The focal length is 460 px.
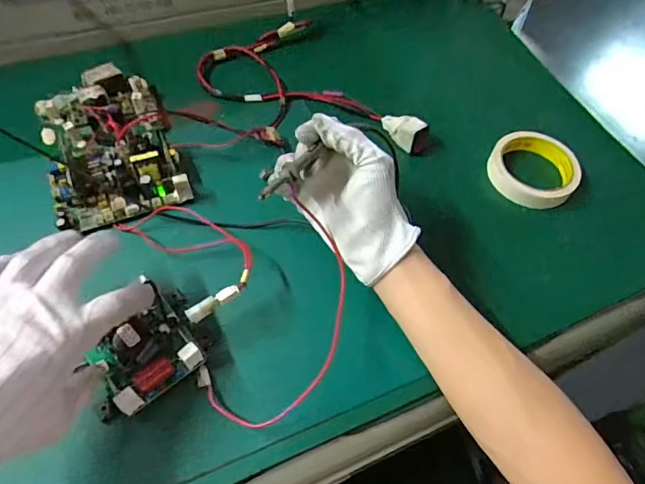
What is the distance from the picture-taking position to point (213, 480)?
13.34 inches

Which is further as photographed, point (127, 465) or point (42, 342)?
point (127, 465)

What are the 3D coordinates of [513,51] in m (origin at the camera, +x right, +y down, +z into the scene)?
(0.263, -0.262, 0.628)

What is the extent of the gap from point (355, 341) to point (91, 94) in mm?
378

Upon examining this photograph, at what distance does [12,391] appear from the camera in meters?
0.26

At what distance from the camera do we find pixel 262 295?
16.43 inches

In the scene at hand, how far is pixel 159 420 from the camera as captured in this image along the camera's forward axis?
35.9cm

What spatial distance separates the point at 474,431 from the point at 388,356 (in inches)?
3.38

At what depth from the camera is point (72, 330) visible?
0.939 feet

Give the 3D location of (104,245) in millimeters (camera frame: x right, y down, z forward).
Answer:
(-159, 2, 344)

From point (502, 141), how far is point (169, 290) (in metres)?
0.39

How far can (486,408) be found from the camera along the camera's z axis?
342mm

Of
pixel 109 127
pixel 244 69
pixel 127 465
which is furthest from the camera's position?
pixel 244 69

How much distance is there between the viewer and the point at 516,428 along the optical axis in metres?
0.33

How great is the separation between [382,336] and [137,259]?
0.737 ft

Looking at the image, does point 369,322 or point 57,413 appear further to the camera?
point 369,322

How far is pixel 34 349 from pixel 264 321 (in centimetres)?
17.7

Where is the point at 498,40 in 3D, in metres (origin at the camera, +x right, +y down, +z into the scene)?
(0.248, -0.282, 0.641)

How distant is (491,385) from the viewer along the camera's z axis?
338 millimetres

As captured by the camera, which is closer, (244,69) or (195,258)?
(195,258)

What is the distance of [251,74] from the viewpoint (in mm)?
588

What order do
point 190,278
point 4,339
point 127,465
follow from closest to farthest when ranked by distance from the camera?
point 4,339 < point 127,465 < point 190,278

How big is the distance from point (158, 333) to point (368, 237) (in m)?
0.18
